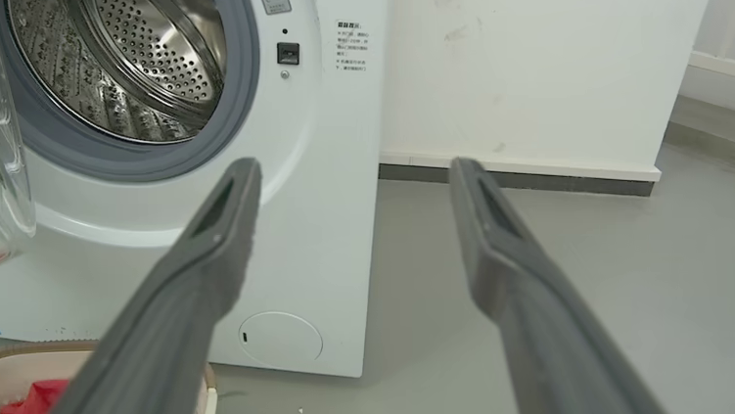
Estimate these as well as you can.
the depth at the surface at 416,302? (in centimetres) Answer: 86.6 centimetres
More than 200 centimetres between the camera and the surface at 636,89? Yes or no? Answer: no
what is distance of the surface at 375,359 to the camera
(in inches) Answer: 30.2 inches
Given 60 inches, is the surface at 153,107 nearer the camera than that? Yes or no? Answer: yes
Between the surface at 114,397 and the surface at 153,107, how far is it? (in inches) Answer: 34.0 inches
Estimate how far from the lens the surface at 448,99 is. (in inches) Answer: 42.0 inches
